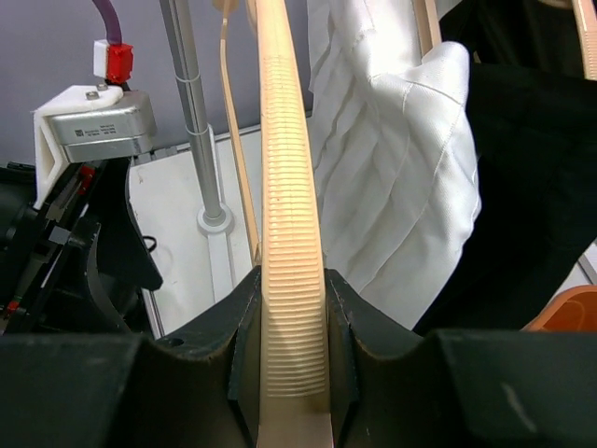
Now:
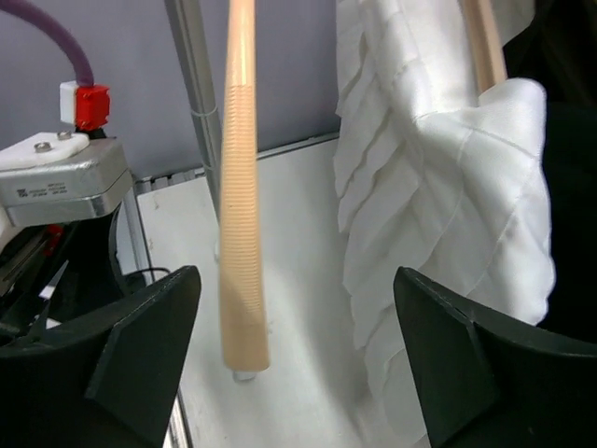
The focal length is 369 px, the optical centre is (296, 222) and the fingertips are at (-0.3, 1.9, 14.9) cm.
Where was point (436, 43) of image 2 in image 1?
[387, 15]
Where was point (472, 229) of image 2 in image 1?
[416, 167]
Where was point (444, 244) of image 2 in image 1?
[397, 186]
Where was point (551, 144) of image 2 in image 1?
[473, 94]
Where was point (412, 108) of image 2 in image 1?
[367, 70]
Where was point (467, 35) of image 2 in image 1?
[413, 10]
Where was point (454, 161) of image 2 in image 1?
[400, 110]
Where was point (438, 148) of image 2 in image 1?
[388, 101]
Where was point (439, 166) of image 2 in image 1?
[390, 118]
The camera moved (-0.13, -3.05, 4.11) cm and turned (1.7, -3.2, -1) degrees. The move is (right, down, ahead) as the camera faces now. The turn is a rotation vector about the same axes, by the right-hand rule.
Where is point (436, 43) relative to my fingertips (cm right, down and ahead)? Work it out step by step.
In image 1: (387, 15)
Lens distortion: small
Without the rotation = (387, 15) rotated by (-1.7, 3.2, 1) degrees = (411, 28)
Parallax in x = 411 - 436 = -25 px
Pixels from centre = 411 - 296 = 115 px
Depth = (focal length × move right - pixels from centre × move ahead) / parallax = (369 × (-0.13) - 115 × 4.11) / (-25) = (-47.97 - 472.65) / (-25) = -520.62 / (-25) = 20.8 cm
Right of the camera ≈ 8.0 cm
Down from the camera ≈ -10.2 cm
Offset = (right, down, depth) - fingertips = (8.0, -10.2, 20.8) - (-0.3, 1.9, 14.9) = (8.3, -12.1, 5.9) cm
Between the fingers? no
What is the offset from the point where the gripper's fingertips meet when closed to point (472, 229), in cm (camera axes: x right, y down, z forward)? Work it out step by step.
In image 1: (416, 167)
Lens distortion: small
Without the rotation = (416, 167) rotated by (-1.7, 3.2, 1) degrees = (440, 179)
Parallax in y = 179 - 229 = -50 px
Pixels from centre = 179 - 222 = -43 px
Depth = (focal length × move down - pixels from centre × move ahead) / parallax = (369 × (-3.05) - (-43) × 4.11) / (-50) = (-1125.45 - (-176.73)) / (-50) = -948.72 / (-50) = 19.0 cm
Right of the camera = (x - centre x) × depth / focal length = (472 - 296) × 19.0 / 369 = 9.1 cm
Down from the camera = (y - centre y) × depth / focal length = (229 - 222) × 19.0 / 369 = 0.4 cm
Offset = (right, down, depth) - fingertips = (9.1, 0.4, 19.0) - (-0.3, 1.9, 14.9) = (9.4, -1.5, 4.1) cm
Between the fingers? no
